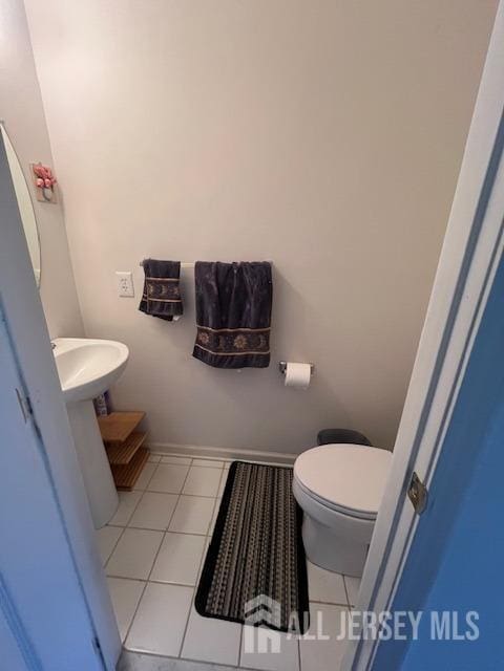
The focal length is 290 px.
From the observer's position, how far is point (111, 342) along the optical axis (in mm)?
1340

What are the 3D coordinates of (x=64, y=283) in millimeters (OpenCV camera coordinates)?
(-917, -254, 1418)

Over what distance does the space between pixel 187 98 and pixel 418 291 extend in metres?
1.29

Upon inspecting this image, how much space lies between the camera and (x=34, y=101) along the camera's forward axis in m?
1.20

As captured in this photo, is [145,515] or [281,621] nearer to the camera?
[281,621]

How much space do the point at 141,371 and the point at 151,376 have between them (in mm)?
66

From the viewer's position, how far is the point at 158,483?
1.61 m

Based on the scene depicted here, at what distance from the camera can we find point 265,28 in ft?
3.56

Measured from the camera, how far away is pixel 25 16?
1.14 meters

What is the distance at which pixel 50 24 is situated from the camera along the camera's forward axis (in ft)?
3.77

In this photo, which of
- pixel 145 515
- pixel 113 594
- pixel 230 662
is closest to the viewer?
pixel 230 662

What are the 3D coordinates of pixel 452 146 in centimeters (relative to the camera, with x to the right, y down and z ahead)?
(77, -73, 112)

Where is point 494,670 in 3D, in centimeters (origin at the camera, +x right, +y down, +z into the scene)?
(39, 54, 47)

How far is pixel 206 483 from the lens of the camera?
1.61 m

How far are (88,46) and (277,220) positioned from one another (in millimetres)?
1010

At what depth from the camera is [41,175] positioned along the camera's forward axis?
1.24 metres

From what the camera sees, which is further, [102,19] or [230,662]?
[102,19]

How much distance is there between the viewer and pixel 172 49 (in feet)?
3.73

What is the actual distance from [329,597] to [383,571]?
2.58 ft

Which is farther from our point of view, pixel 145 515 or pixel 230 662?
pixel 145 515

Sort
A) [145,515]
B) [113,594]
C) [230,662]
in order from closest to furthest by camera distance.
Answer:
[230,662] → [113,594] → [145,515]

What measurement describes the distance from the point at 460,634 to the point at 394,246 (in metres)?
1.21

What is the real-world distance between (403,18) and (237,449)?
2032 mm
